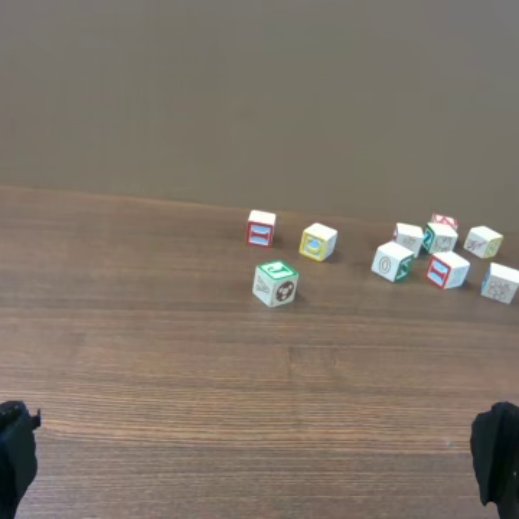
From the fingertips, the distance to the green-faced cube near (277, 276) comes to 33.1 centimeters.
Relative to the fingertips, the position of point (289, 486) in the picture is lower.
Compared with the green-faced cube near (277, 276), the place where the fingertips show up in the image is lower.
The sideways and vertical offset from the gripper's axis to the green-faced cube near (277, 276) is 1.3 centimeters to the right and 12.8 centimeters down.
